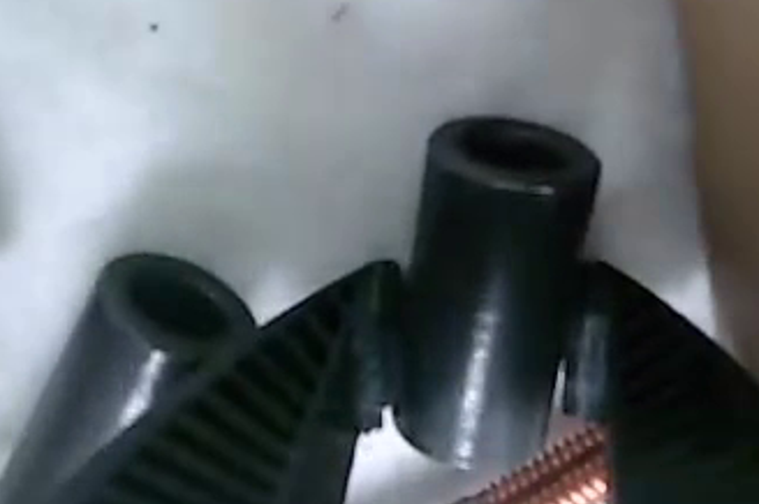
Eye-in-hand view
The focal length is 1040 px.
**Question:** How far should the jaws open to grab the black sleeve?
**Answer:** 2.1 cm

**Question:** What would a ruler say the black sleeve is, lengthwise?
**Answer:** 4.2 cm

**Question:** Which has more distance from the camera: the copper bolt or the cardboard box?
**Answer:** the copper bolt

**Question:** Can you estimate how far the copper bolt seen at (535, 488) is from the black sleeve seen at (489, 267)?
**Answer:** 3.7 cm

